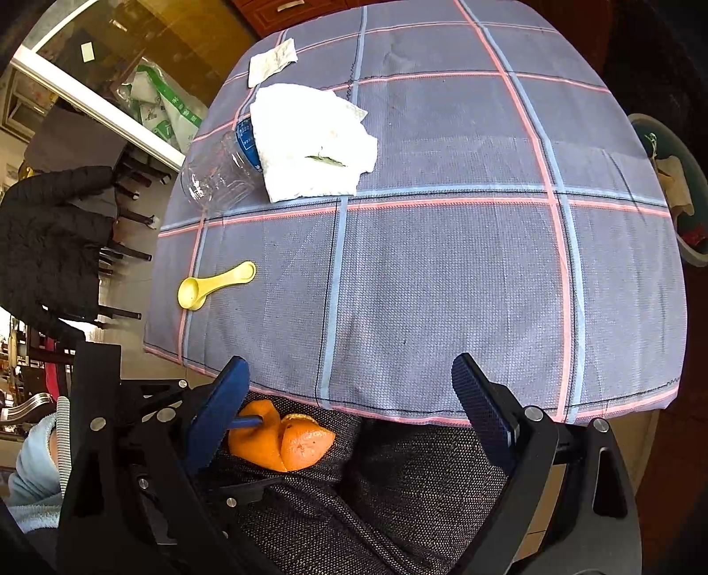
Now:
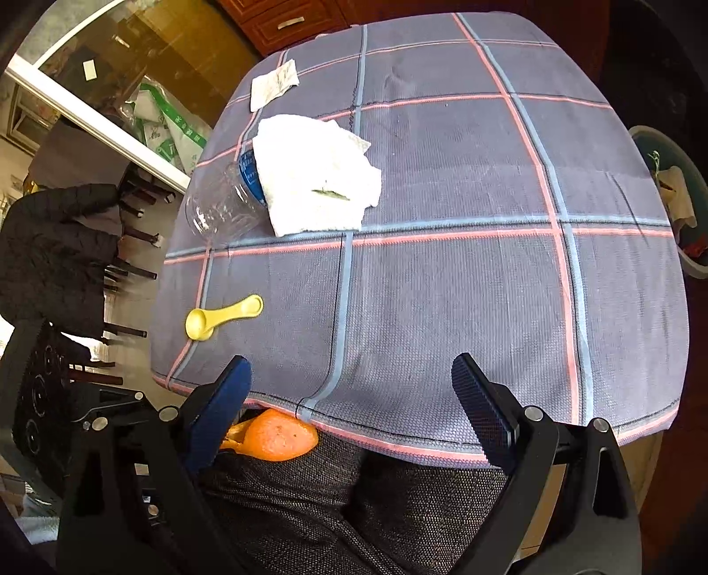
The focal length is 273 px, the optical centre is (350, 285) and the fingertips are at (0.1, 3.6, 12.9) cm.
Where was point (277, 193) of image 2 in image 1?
[272, 158]
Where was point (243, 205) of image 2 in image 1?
[239, 171]
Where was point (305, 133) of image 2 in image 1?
[302, 100]
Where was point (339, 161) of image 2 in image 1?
[335, 128]
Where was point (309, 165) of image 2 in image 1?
[306, 130]
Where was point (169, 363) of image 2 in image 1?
[161, 333]
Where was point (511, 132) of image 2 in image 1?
[508, 107]
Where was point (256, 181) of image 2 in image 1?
[253, 147]
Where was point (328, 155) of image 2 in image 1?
[324, 122]
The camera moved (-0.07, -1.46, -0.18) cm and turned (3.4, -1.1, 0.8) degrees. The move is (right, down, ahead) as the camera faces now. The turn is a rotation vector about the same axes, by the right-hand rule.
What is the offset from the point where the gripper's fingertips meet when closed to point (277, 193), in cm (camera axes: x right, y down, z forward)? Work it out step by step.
In image 1: (272, 158)
Lens distortion: too large to triangulate
Depth ≈ 20.0 cm
Right of the camera ≈ -5.8 cm
Down from the camera ≈ -7.2 cm
From the fingertips = (right, down, depth) − fingertips = (-5.8, -7.2, 20.0) − (0.1, 3.6, 12.9) = (-5.9, -10.8, 7.1) cm
Would closing now pinch that exact spot? no
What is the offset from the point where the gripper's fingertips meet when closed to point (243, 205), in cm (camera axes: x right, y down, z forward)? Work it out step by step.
In image 1: (239, 171)
Lens distortion: too large to triangulate
Depth ≈ 21.1 cm
Right of the camera ≈ -9.1 cm
Down from the camera ≈ -6.8 cm
From the fingertips = (right, down, depth) − fingertips = (-9.1, -6.8, 21.1) − (0.1, 3.6, 12.9) = (-9.2, -10.4, 8.2) cm
Would closing now pinch that exact spot? no
